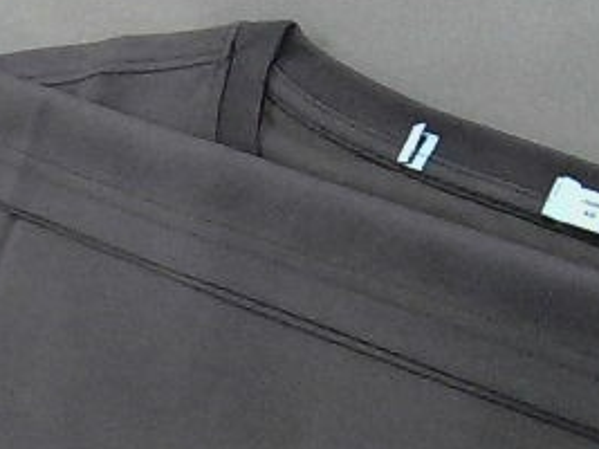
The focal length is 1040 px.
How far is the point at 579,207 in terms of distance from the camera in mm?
330

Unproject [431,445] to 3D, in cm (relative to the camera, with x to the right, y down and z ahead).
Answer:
(4.2, 7.0, 32.7)

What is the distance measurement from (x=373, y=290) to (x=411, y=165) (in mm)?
44

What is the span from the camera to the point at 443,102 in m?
0.352

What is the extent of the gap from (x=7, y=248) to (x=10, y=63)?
0.074m

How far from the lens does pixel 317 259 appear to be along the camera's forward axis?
0.350 metres

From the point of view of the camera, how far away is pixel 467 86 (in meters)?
0.351

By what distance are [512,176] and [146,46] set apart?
0.469 ft

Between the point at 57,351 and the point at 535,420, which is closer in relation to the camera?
the point at 535,420

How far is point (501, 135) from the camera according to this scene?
343 millimetres

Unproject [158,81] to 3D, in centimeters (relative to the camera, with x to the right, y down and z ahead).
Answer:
(-5.2, -5.2, 38.5)

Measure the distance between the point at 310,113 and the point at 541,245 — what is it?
0.090 m

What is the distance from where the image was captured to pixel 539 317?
32.6 centimetres

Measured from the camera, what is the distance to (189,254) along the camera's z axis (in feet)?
1.197

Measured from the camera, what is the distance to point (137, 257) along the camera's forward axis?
372 mm

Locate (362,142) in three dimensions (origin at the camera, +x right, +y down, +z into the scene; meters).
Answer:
(0.021, -0.027, 0.358)

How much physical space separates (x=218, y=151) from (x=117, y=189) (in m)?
0.041

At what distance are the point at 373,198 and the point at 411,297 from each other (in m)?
0.036

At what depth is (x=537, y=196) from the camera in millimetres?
335
